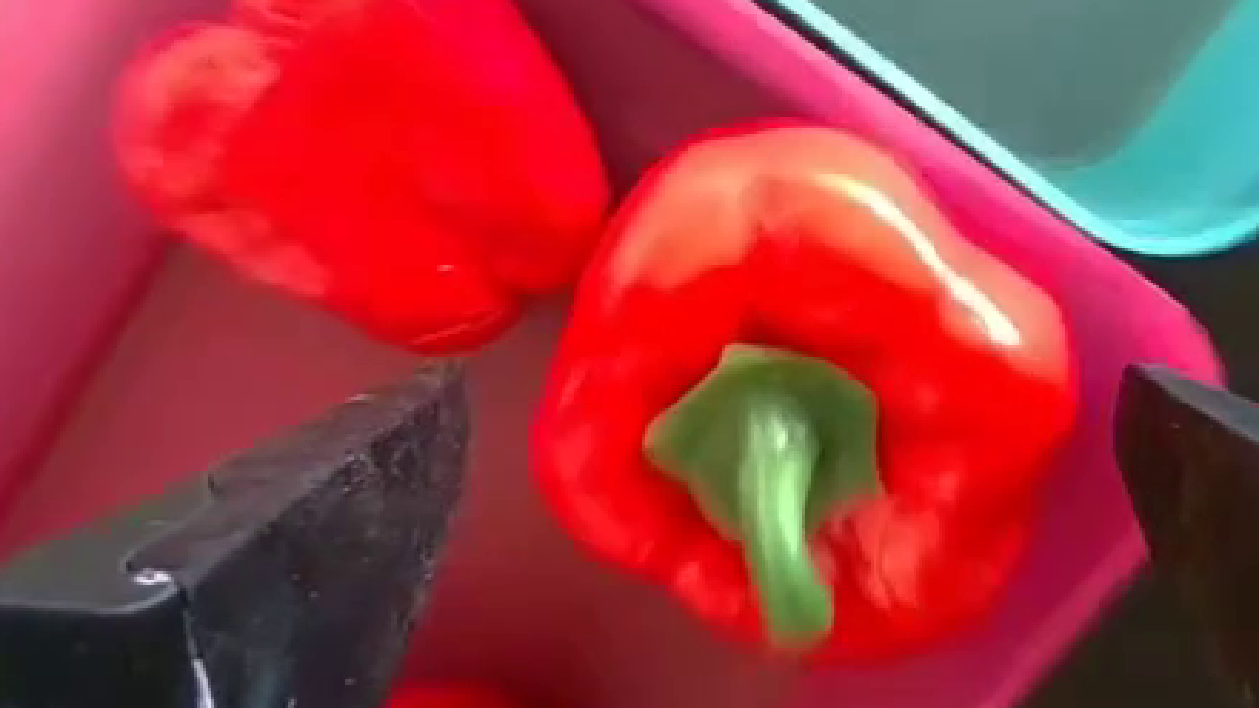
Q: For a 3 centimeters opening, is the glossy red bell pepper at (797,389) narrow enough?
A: nope
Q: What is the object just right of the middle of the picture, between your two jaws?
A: It is a red bell pepper with a green stem.
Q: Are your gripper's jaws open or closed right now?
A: My gripper's jaws are open.
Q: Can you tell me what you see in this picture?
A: I see red bell peppers in a pink container, with the dark jaws of my gripper on either side of one of them and part of a teal-edged item at the top right.
